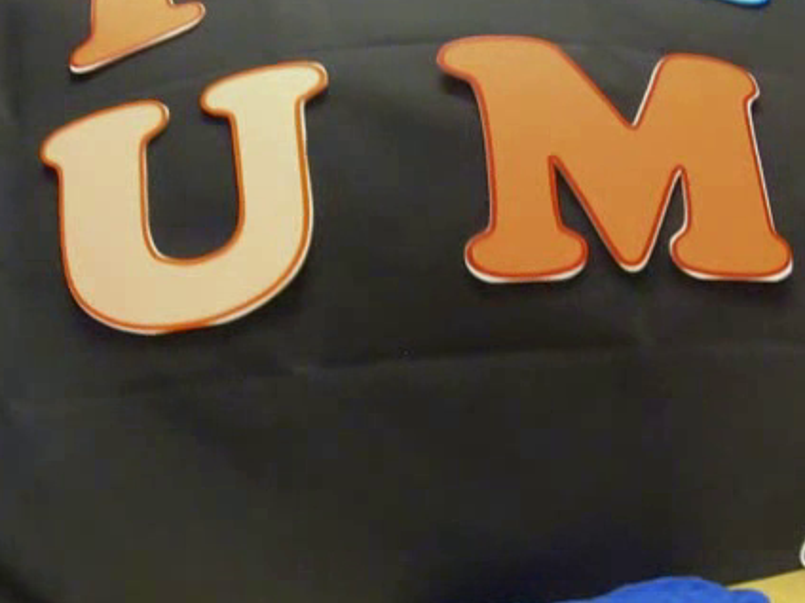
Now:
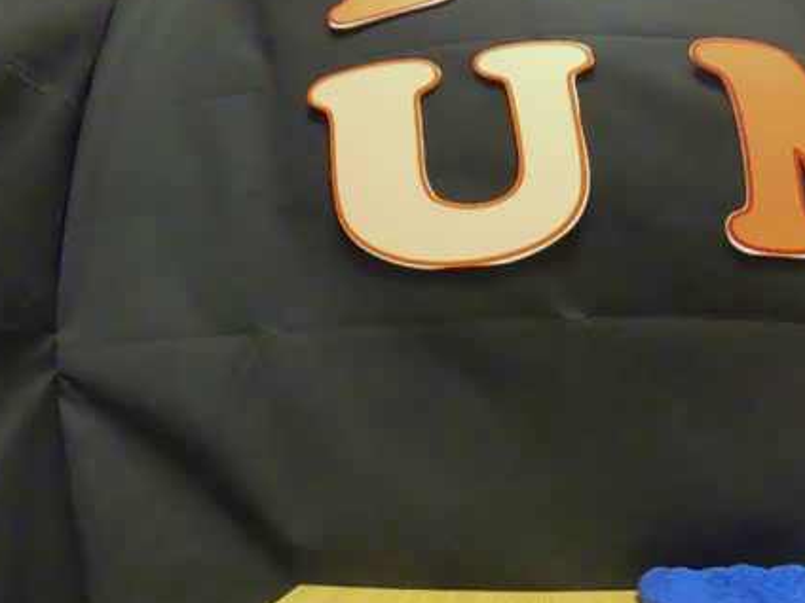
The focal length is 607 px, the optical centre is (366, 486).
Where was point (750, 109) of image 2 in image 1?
[500, 116]
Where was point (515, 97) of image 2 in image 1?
[239, 133]
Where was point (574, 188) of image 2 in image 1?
[297, 230]
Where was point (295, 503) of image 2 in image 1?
[62, 579]
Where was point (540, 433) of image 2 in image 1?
[281, 492]
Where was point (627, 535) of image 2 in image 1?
[390, 585]
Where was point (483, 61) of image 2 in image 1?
[210, 96]
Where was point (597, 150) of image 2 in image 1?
[322, 184]
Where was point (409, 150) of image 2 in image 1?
[133, 204]
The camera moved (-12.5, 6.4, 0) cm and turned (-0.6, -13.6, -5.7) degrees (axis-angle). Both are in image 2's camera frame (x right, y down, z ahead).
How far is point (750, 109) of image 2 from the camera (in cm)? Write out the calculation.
Match in image 1: (500, 116)
Lens distortion: too large to triangulate
Depth by eye ≈ 42.8 cm
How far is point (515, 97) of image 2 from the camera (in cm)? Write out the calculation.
Match in image 1: (239, 133)
Lens distortion: too large to triangulate
Depth by eye ≈ 52.8 cm
